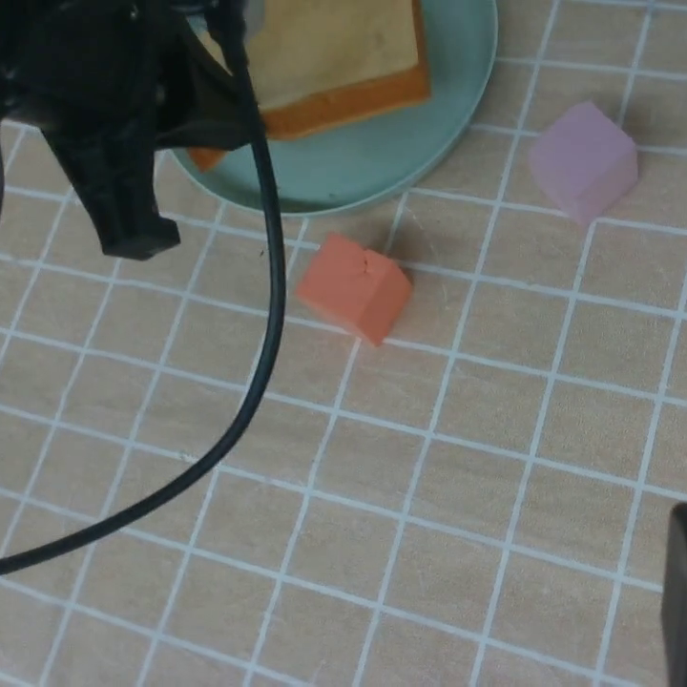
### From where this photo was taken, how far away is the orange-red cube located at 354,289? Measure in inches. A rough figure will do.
15 in

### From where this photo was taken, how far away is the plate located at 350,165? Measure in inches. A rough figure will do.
18 in

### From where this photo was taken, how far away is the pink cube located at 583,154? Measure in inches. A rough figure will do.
15 in

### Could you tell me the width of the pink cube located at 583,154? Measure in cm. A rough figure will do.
4 cm

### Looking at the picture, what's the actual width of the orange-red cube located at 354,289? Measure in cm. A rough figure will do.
5 cm

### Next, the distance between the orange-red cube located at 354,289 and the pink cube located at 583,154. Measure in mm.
118 mm

